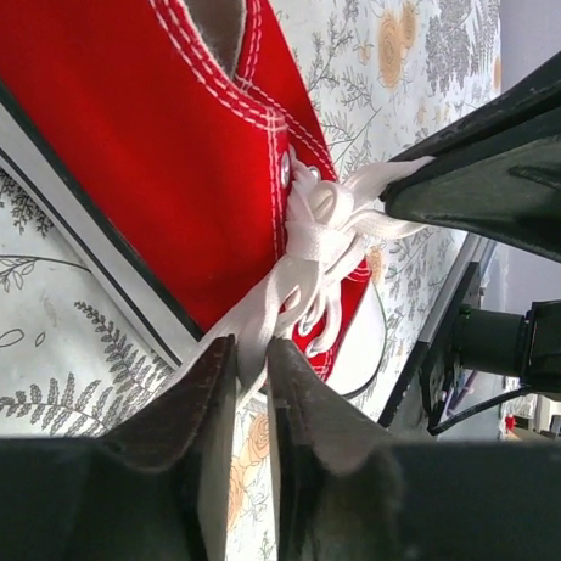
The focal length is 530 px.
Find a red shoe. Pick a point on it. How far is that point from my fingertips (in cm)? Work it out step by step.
Where the fingertips would meet: at (255, 350), depth ≈ 14.9 cm
Red shoe: at (151, 127), depth ≈ 11.1 cm
Ahead = object depth - fingertip depth = 11.1 - 14.9 = -3.8 cm
Right of the fingertips ≈ -2.2 cm
Down from the fingertips ≈ -5.2 cm
Total distance = √(ahead² + right² + down²) = √((-3.8)² + (-2.2)² + (-5.2)²) = 6.8 cm
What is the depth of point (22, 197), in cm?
13.8
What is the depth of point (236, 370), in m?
0.131
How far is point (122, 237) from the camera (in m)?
0.133
